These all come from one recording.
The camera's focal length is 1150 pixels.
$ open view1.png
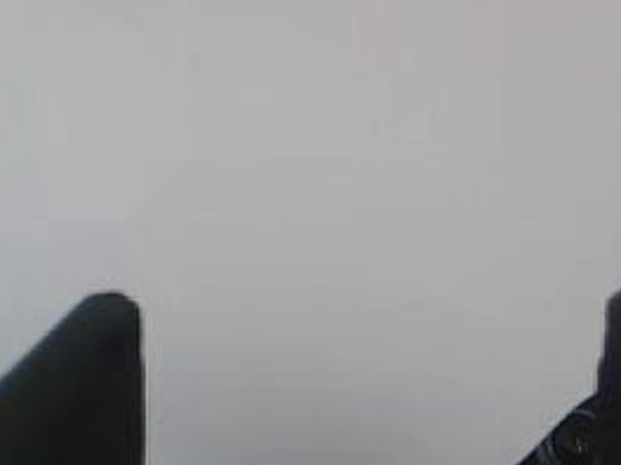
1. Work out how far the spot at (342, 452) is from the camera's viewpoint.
395 mm
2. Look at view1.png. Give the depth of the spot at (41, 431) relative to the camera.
93 mm
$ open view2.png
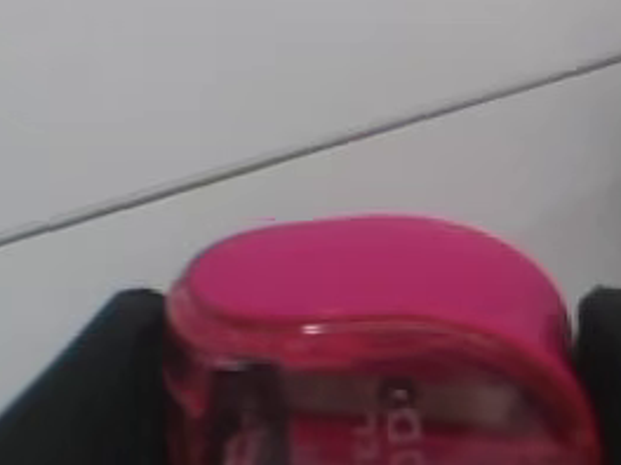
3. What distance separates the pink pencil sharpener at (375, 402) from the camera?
105 mm
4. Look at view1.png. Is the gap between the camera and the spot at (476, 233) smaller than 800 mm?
yep
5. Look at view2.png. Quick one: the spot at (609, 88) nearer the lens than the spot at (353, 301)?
nope
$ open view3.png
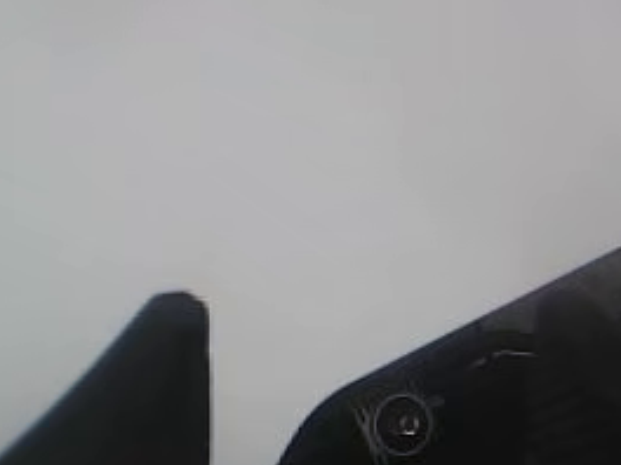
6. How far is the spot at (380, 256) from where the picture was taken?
442 mm
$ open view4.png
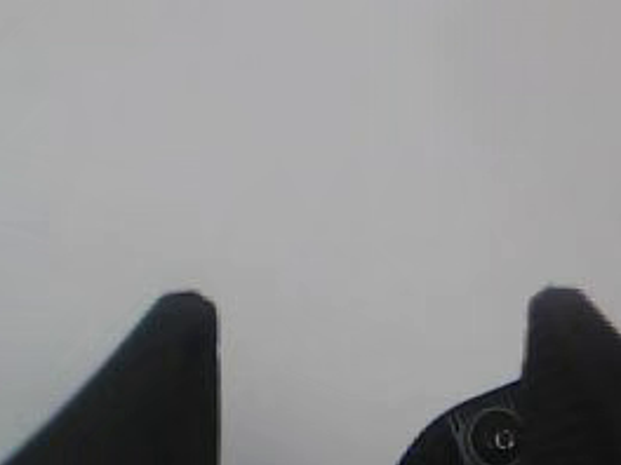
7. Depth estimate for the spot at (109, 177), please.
416 mm
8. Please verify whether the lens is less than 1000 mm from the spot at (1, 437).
yep
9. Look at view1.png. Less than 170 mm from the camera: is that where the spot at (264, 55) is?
nope
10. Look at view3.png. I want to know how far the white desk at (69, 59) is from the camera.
427 mm
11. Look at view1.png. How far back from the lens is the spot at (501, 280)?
404 mm
